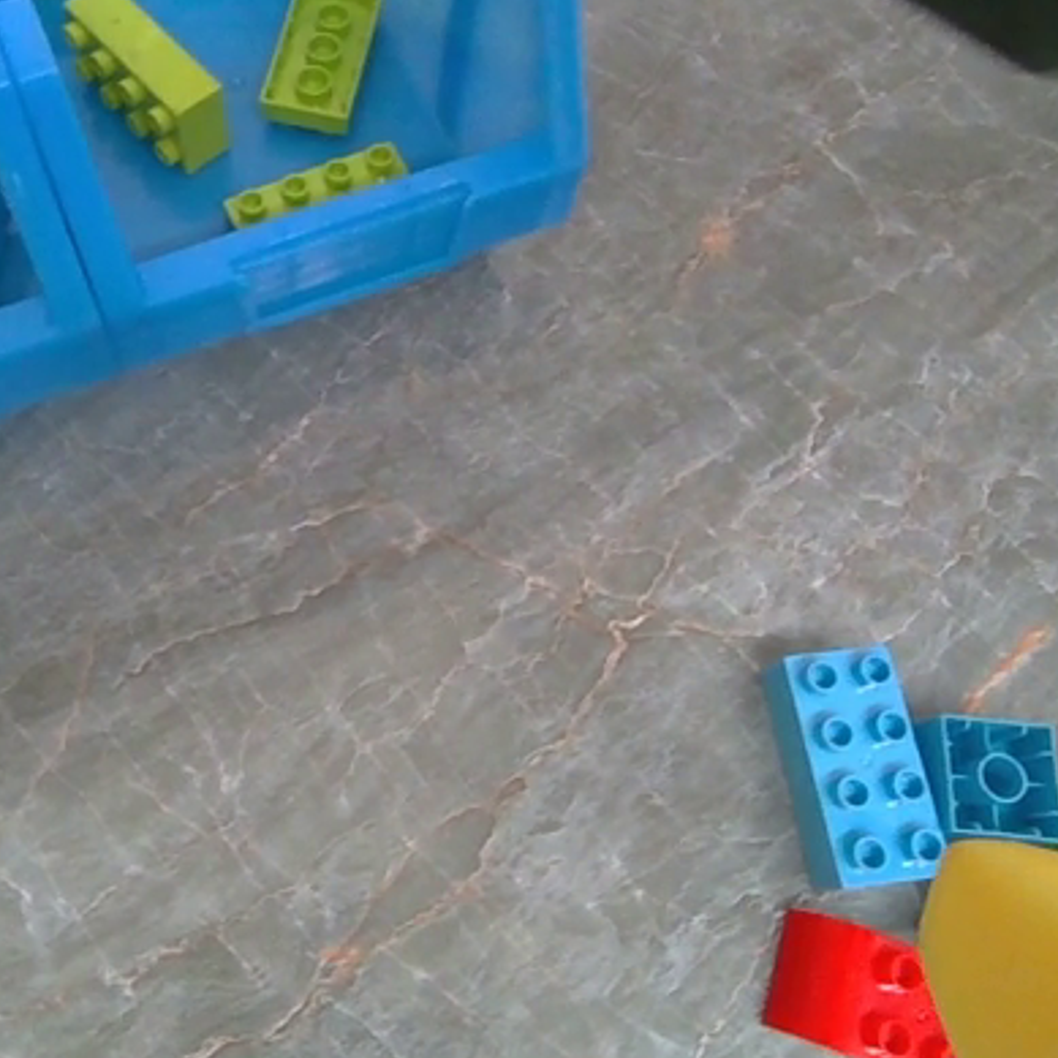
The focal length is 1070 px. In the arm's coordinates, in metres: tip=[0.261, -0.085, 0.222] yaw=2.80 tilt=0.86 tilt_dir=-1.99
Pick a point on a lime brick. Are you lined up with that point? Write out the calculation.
Lime brick: at (153, 82)
Going straight down, the gripper lands at: (336, 931)
Offset right in the image ≈ -0.065 m
Offset up in the image ≈ 0.260 m
Image right, in the arm's axes = (cos(yaw), sin(yaw)) = (cos(2.80), sin(2.80)) = (-0.942, 0.335)
Image up, in the arm's axes = (-sin(yaw), cos(yaw)) = (-0.335, -0.942)
Move = offset right * image right + offset up * image up = -0.065 * (-0.942, 0.335) + 0.260 * (-0.335, -0.942) = (-0.026, -0.267) m
Target = tip + move = (0.261, -0.085) + (-0.026, -0.267) = (0.235, -0.352) m
Length of the move = sqrt((-0.026)^2 + (-0.267)^2) = 0.268 m
Lined up (within 0.02 m)? 0.268 >= 0.02, so no
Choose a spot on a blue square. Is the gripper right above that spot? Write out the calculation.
Blue square: at (994, 773)
Going straight down, the gripper lands at: (336, 931)
Offset right in the image ≈ 0.185 m
Offset up in the image ≈ 0.040 m
Image right, in the arm's axes = (cos(yaw), sin(yaw)) = (cos(2.80), sin(2.80)) = (-0.942, 0.335)
Image up, in the arm's axes = (-sin(yaw), cos(yaw)) = (-0.335, -0.942)
Move = offset right * image right + offset up * image up = 0.185 * (-0.942, 0.335) + 0.040 * (-0.335, -0.942) = (-0.188, 0.024) m
Target = tip + move = (0.261, -0.085) + (-0.188, 0.024) = (0.073, -0.061) m
Length of the move = sqrt((-0.188)^2 + 0.024^2) = 0.190 m
Lined up (within 0.02 m)? 0.190 >= 0.02, so no
